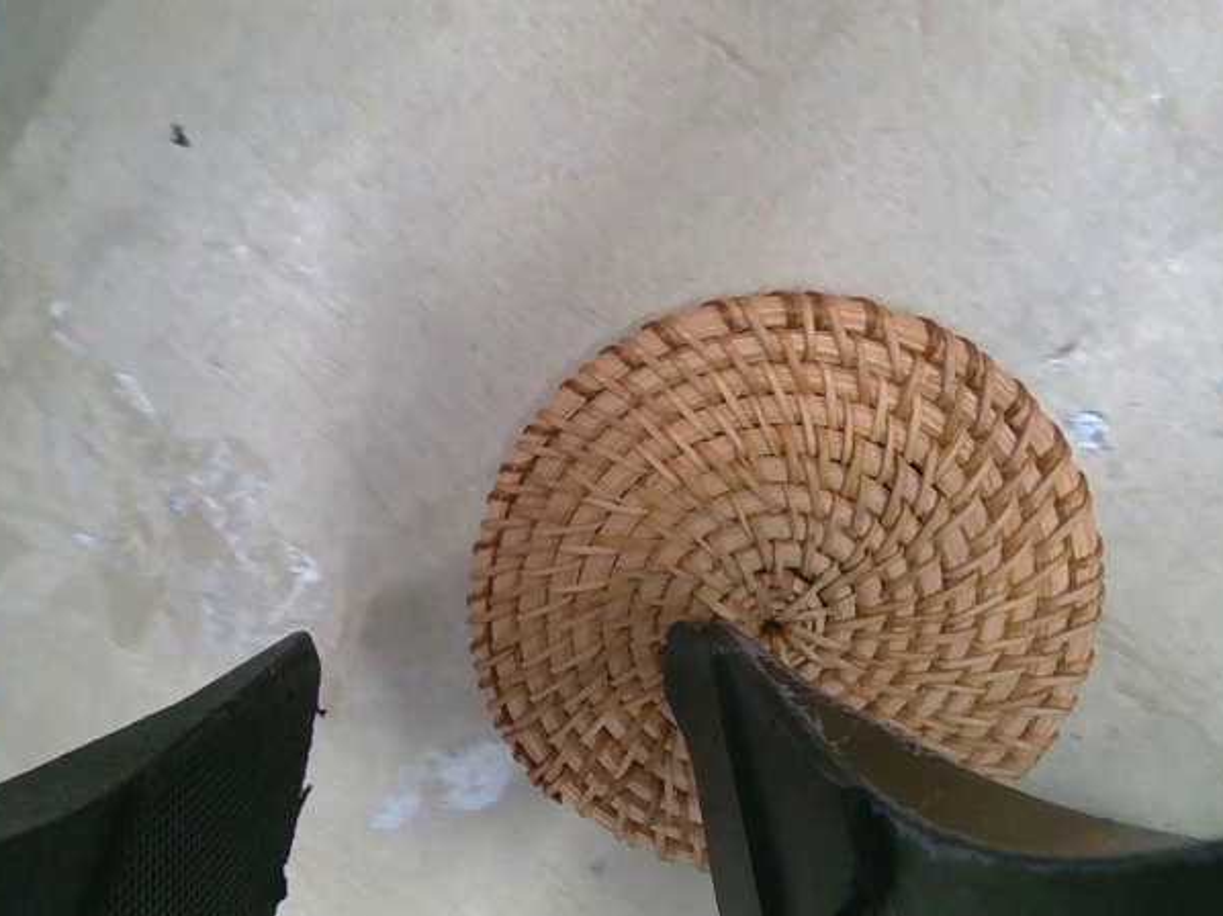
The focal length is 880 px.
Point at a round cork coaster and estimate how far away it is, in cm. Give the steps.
Pixel: (790, 475)
Opposite edges: (473, 649), (1082, 478)
Size in pixels = √((1082 - 473)² + (649 - 478)²) = 633 px
Physical size ≈ 10.6 cm
Distance from the camera = focal length × physical size / size in pixels = 880 × 10.6 / 633 = 14.7 cm
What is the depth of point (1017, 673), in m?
0.150
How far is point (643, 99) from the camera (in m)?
0.134
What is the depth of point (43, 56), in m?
0.140
